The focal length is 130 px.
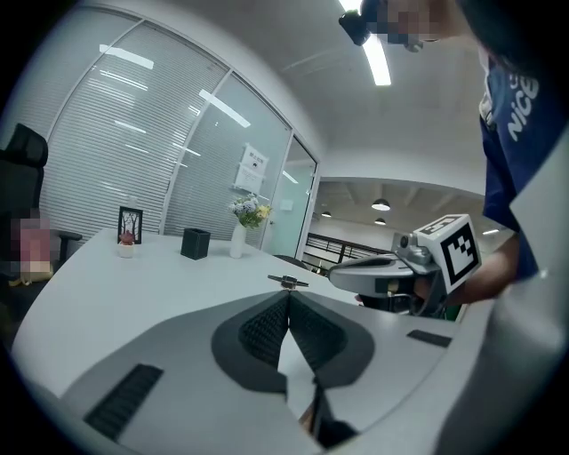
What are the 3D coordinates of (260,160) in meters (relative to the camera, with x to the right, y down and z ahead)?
(-0.290, -0.752, 1.406)

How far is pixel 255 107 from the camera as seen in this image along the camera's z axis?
46.12 inches

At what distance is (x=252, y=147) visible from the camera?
1.278 metres

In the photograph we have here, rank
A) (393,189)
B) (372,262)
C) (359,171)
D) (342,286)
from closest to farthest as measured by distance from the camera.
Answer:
(342,286) < (372,262) < (359,171) < (393,189)

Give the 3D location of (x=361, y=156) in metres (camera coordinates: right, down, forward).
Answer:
(1.396, -1.321, 2.164)

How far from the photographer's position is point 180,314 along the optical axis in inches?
8.04

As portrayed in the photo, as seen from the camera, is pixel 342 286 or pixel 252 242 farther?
pixel 252 242

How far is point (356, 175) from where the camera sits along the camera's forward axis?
2164 millimetres

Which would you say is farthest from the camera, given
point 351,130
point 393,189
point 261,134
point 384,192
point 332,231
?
point 332,231

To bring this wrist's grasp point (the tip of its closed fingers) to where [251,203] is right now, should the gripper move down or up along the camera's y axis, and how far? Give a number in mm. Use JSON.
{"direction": "up", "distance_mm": 172}

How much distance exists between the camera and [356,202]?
4219 millimetres

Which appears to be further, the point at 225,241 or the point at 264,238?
the point at 264,238

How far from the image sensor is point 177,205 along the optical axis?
86.2cm

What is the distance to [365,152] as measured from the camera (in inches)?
83.51

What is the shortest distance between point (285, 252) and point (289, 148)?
1.636 m

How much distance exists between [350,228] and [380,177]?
2503mm

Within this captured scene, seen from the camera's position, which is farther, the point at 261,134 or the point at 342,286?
the point at 261,134

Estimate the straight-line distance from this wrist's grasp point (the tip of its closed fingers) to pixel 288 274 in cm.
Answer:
55.6

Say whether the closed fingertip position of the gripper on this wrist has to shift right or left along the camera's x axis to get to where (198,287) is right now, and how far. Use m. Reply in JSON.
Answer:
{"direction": "left", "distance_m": 0.258}

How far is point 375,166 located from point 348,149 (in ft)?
2.180

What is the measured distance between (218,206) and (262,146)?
0.849m

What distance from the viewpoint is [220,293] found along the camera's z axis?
33.1cm

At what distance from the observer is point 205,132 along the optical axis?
890 mm

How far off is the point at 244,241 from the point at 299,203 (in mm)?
1735

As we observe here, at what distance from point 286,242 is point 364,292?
2.111 m

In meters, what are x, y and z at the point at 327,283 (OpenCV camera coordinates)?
(0.199, 0.277, 0.611)

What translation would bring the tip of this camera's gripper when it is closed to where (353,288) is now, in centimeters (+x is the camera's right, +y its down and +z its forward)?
(7.2, 2.0, 3.4)
